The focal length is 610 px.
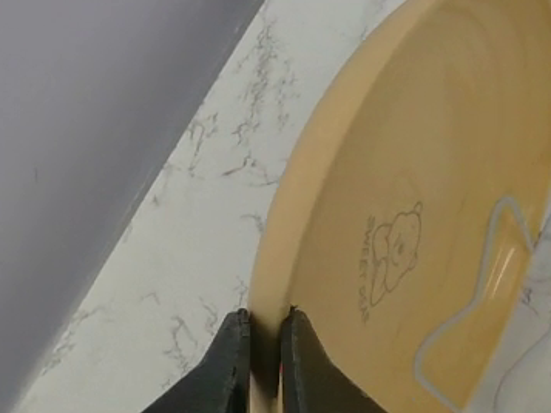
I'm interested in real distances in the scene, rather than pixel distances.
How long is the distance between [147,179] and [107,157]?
1.56 inches

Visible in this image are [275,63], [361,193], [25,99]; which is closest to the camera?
[361,193]

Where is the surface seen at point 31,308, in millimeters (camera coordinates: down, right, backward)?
(77, -184, -449)

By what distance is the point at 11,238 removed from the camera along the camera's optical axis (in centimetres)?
42.2

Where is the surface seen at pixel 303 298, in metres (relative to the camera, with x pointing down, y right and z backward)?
(0.026, 0.008, -0.167)

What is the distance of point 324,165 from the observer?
0.138 m

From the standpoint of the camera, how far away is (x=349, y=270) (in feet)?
0.622

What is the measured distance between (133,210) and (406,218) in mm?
319

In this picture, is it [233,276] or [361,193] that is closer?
[361,193]

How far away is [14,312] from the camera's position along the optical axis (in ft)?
1.442

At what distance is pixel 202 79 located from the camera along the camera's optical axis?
0.519 m

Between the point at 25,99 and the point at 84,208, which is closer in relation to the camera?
the point at 25,99

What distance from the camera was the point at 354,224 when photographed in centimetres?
18.6

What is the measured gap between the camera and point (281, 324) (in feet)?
0.433

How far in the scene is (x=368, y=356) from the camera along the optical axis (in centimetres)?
21.0

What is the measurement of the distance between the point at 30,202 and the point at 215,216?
0.444 ft

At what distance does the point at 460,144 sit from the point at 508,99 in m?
0.028

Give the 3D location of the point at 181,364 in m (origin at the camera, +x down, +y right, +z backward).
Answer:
(0.097, -0.058, -0.364)

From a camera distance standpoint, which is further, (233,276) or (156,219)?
(156,219)

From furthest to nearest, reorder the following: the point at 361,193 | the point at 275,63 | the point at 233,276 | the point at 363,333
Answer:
the point at 275,63, the point at 233,276, the point at 363,333, the point at 361,193

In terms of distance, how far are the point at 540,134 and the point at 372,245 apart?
0.105 m

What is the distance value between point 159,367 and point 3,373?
0.499ft

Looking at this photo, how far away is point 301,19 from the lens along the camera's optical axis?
45.3cm
